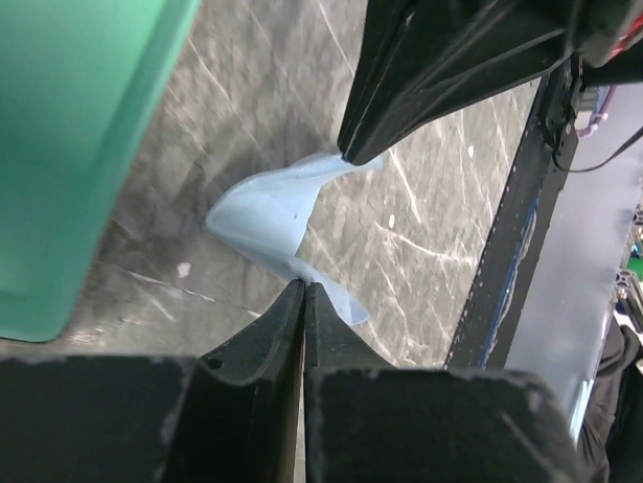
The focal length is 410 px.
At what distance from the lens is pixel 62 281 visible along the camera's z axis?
5.49 inches

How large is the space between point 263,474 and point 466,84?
0.433ft

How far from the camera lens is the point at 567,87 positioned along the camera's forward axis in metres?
0.412

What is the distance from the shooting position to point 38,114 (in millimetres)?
134

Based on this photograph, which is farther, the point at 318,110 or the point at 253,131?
the point at 318,110

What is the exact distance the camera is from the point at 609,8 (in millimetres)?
101

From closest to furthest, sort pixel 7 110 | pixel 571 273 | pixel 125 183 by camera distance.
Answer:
1. pixel 7 110
2. pixel 125 183
3. pixel 571 273

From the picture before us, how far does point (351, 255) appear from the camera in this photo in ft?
0.819

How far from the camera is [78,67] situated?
13.9cm

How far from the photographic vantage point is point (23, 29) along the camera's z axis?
129mm

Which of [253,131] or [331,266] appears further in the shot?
[331,266]

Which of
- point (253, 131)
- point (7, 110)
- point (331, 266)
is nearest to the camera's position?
point (7, 110)

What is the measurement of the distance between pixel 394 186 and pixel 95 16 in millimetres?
183

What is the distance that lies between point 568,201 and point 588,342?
0.316 m

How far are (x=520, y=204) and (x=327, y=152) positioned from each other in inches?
10.16

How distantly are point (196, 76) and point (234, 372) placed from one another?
0.139m

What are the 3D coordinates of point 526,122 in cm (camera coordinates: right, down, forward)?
(19.5, -11.3, 38.6)

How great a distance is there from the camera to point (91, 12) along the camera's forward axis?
13.9 centimetres

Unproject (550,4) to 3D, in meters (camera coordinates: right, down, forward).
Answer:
(0.063, -0.065, 0.111)

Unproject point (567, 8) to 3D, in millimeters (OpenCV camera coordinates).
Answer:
(65, -62, 107)

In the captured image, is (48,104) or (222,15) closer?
(48,104)

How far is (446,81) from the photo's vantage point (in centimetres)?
12.4

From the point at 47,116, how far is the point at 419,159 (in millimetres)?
216
